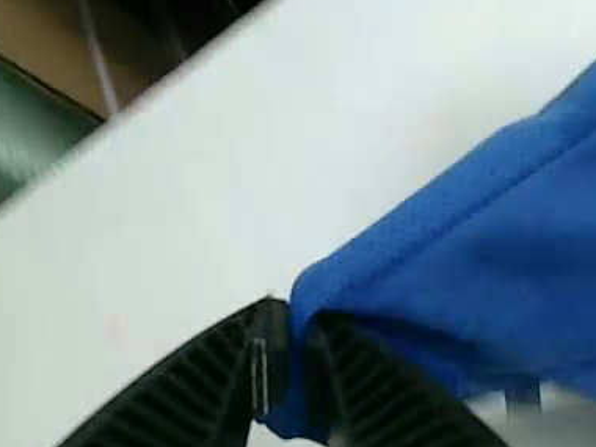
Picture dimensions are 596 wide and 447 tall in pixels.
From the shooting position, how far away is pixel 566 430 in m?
0.333

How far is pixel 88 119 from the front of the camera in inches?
62.46

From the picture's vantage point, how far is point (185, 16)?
2090 millimetres

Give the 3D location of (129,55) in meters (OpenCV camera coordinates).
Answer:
(-0.460, -0.459, 1.954)

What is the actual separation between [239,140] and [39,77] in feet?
3.726

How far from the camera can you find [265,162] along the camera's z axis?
490mm

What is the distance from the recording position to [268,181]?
482mm

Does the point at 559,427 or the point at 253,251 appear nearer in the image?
the point at 559,427

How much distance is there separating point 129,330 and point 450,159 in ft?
0.800

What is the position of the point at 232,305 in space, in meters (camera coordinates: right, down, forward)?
(-0.041, 0.052, 0.455)

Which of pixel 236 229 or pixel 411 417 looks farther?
pixel 236 229

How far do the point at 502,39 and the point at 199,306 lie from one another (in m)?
0.257

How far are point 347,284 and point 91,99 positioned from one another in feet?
5.279

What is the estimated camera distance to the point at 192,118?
54.7 cm

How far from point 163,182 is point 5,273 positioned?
0.519 ft

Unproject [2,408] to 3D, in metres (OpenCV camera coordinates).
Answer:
(-0.211, 0.132, 0.519)

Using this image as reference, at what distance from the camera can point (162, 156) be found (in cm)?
54.5

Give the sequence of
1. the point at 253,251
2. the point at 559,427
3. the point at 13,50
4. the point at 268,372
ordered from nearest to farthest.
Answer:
the point at 268,372
the point at 559,427
the point at 253,251
the point at 13,50

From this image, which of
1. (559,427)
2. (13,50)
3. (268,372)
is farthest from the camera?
(13,50)

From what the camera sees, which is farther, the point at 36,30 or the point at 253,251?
the point at 36,30

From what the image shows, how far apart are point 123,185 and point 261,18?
16.9cm

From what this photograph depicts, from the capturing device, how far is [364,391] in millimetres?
107

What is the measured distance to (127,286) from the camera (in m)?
0.507
